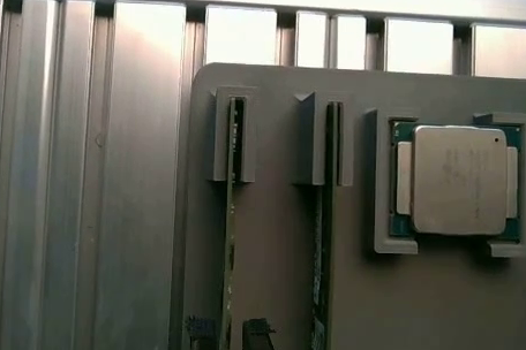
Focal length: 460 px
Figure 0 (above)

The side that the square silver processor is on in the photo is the right.
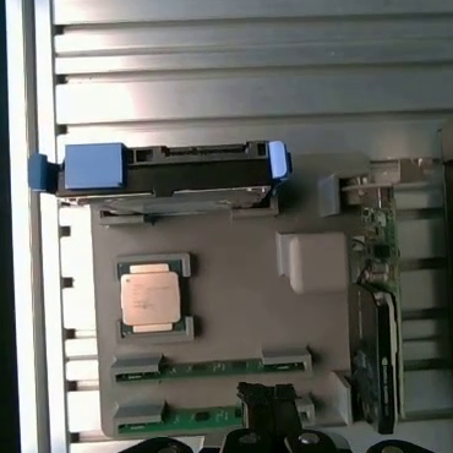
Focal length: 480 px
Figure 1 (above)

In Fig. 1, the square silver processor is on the left.
